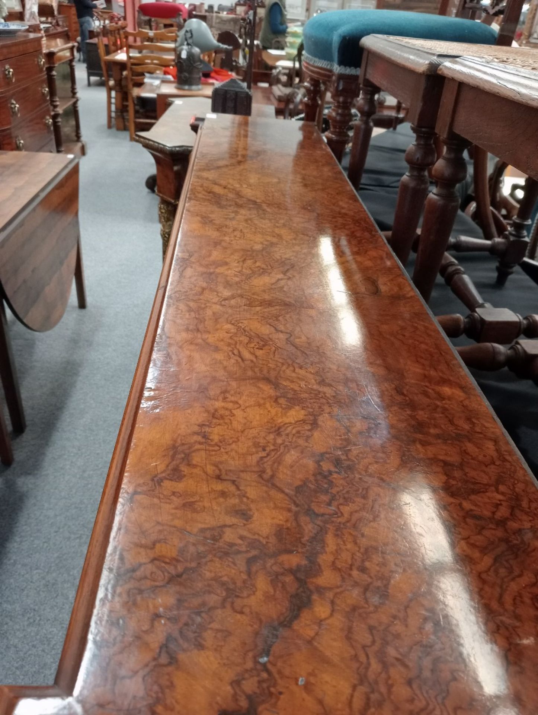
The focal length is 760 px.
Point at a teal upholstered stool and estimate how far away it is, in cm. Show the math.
Position in the image: (347, 53)
Endpoints: (306, 81), (482, 23)
Apparent span = sqrt((482 - 306)^2 + (81 - 23)^2) = 185 px
Actual span ≈ 49.7 cm
Distance = focal length * actual span / apparent span = 760 * 49.7 / 185 = 204.2 cm
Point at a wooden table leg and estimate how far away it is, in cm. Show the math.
Position in the image: (440, 214)
Endpoints: (421, 295), (457, 135)
Apparent span = sqrt((457 - 421)^2 + (295 - 135)^2) = 164 px
Actual span ≈ 32.6 cm
Distance = focal length * actual span / apparent span = 760 * 32.6 / 164 = 151.1 cm
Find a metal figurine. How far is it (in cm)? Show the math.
Position in the image: (188, 63)
Endpoints: (186, 30), (191, 89)
Apparent span = sqrt((191 - 186)^2 + (89 - 30)^2) = 59 px
Actual span ≈ 25.3 cm
Distance = focal length * actual span / apparent span = 760 * 25.3 / 59 = 325.9 cm
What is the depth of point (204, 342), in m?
1.248
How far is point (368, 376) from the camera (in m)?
1.236
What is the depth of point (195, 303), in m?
1.305
